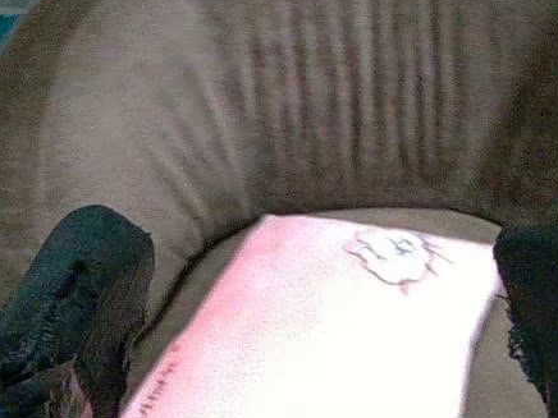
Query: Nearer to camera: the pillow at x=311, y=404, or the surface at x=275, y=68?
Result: pillow at x=311, y=404
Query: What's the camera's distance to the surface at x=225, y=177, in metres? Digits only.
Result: 0.635
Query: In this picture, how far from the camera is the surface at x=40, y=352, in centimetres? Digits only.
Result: 6.5
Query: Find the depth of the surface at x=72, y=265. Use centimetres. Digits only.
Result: 7.7
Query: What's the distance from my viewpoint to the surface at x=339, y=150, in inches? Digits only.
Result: 26.4
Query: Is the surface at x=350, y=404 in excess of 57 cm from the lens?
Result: No.
